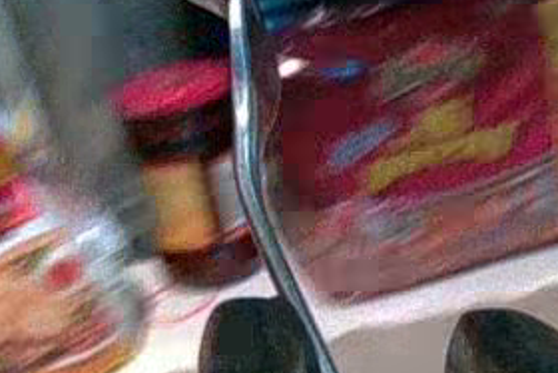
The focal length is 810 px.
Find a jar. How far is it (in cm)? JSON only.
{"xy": [176, 108], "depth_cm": 39.6}
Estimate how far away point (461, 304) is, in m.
0.375
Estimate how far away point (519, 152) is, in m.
0.380
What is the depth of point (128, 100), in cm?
40.7
